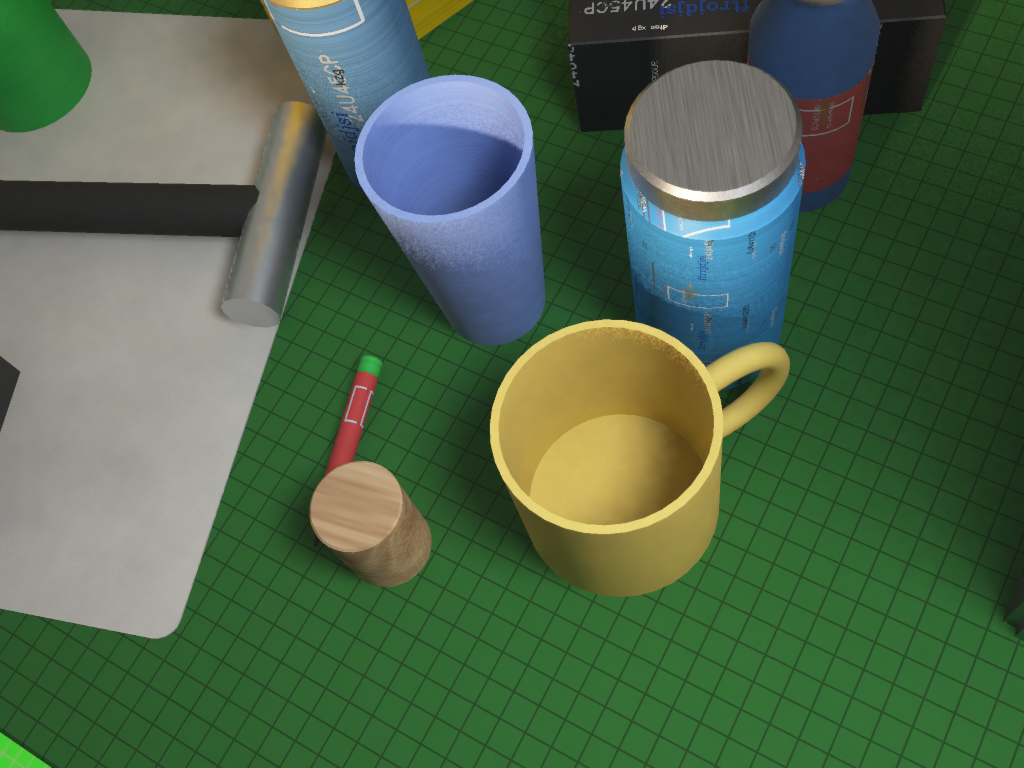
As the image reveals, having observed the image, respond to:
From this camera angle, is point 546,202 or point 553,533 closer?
point 553,533

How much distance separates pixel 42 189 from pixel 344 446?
0.687 feet

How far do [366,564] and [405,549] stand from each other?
0.053 ft

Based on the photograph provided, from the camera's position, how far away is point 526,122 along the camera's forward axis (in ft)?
1.27

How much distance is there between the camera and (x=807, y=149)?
0.44m

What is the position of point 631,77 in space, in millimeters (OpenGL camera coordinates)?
(54, 138, -485)

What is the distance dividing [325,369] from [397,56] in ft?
0.46

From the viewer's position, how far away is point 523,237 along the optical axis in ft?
1.35

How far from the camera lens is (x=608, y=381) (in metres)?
0.42

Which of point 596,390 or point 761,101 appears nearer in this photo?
point 761,101

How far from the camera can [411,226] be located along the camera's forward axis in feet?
1.25

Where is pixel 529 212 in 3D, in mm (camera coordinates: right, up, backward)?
(7, 64, -405)

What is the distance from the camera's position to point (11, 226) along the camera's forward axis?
0.53 meters

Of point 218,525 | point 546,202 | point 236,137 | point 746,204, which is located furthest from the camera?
point 236,137

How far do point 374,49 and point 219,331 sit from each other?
155 millimetres

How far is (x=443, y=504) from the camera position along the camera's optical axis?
1.479 feet

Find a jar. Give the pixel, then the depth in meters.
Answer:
[713, 205], 0.332 meters

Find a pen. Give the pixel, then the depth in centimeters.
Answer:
(354, 414), 46.5 centimeters

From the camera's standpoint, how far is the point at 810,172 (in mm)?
458
